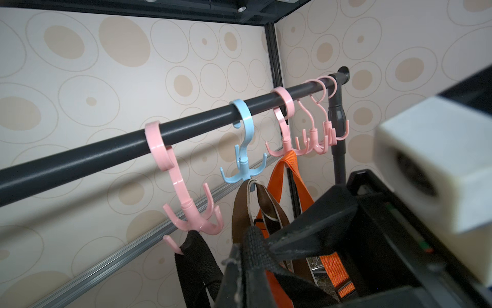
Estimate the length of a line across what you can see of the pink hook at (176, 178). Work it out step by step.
Actual span ≈ 11.0 cm
Edge pixels: (148, 123), (203, 231)
Span in the image = √((203 - 148)² + (231 - 123)²) = 121 px
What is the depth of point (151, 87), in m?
0.460
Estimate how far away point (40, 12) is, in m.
0.327
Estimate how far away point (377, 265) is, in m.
0.107
